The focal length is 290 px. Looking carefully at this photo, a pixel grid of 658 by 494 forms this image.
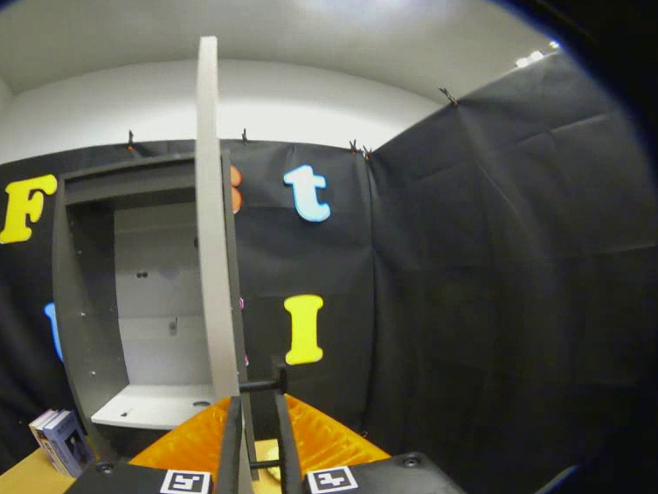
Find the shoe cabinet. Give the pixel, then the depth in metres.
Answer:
[84,317], 0.436 metres

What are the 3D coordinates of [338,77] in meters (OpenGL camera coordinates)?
(0.138, 1.163, -1.440)

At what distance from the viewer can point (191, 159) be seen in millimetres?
449

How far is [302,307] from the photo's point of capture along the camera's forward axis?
1.012 m

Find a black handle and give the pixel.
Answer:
(263, 384)

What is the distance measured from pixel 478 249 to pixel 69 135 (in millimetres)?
1635

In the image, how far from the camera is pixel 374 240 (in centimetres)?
121.9

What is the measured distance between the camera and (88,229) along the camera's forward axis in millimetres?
502

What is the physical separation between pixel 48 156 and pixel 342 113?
1.377 meters

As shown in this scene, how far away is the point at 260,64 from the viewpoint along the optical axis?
1.253 meters

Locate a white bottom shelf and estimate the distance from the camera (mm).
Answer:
[154, 407], 454 mm

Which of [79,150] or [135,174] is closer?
[135,174]

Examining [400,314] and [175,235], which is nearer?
[175,235]

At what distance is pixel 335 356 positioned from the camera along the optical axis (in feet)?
3.362

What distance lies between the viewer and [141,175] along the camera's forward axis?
42.9 centimetres

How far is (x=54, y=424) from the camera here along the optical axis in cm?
31.3

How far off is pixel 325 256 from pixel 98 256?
0.775m

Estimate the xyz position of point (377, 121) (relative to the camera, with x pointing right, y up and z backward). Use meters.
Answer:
(0.304, 0.772, -1.413)

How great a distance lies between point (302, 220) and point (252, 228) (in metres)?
0.194

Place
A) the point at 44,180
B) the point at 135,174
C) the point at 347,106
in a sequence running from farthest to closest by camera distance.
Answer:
the point at 347,106
the point at 44,180
the point at 135,174
